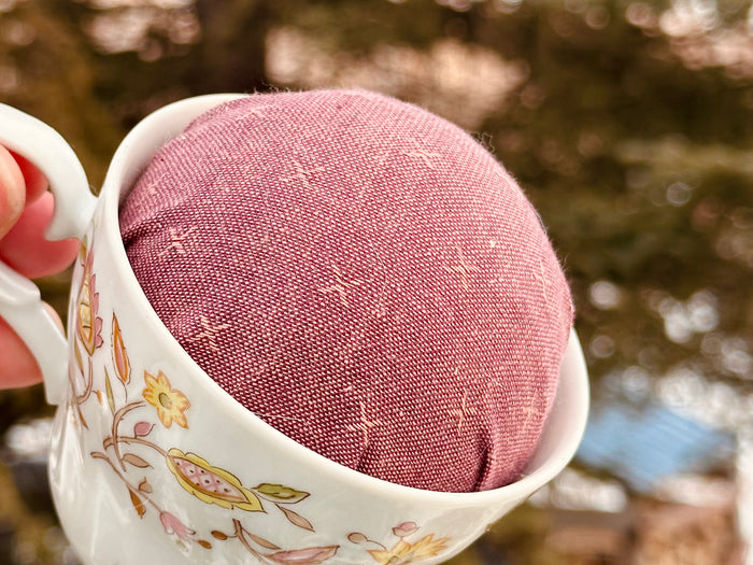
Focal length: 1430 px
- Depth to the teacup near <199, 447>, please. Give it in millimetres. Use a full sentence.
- Along the camera's viewing axis, the teacup near <199, 447> is 194 millimetres out.
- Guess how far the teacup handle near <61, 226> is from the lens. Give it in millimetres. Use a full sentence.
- From the viewpoint of this photo, the teacup handle near <61, 226> is 225 millimetres away.
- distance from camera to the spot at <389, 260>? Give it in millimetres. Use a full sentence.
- The spot at <389, 260> has a depth from the camera of 198 millimetres.
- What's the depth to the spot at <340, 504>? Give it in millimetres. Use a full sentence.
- From the lens, the spot at <340, 504> is about 193 millimetres away.
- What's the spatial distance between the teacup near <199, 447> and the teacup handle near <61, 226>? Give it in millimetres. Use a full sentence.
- The actual distance between the teacup near <199, 447> and the teacup handle near <61, 226> is close to 49 millimetres.
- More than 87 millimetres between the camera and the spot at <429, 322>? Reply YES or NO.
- YES
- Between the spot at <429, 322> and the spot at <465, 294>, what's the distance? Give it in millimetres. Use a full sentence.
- distance from the spot at <429, 322> to the spot at <465, 294> is roughly 7 millimetres
